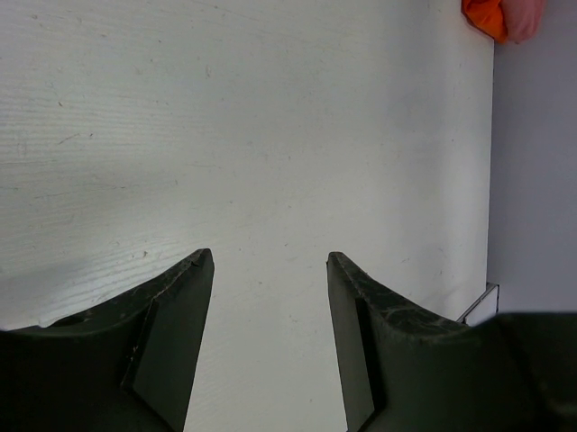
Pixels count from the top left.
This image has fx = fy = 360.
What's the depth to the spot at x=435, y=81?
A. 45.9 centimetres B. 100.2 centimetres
A.

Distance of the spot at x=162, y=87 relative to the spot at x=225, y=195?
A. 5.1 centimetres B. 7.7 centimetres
B.

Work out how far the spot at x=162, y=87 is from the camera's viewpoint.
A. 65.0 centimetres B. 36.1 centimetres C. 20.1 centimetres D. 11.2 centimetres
C.

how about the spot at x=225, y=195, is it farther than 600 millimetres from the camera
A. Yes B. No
B.

